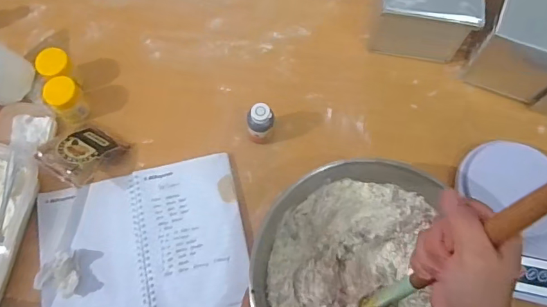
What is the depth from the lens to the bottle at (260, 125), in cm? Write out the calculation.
Opposite edges: (261, 102), (261, 143)
Real size parallel to the image plane ≈ 5.6 cm
Apparent size = 143 - 102 = 41 px
Focal length ≈ 450 px
Depth = focal length · real size / apparent size = 450 · 5.6 / 41 = 61.5 cm
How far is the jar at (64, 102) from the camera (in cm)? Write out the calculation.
Opposite edges: (64, 75), (64, 123)
Real size parallel to the image plane ≈ 6.9 cm
Apparent size = 123 - 75 = 48 px
Depth = focal length · real size / apparent size = 450 · 6.9 / 48 = 64.7 cm
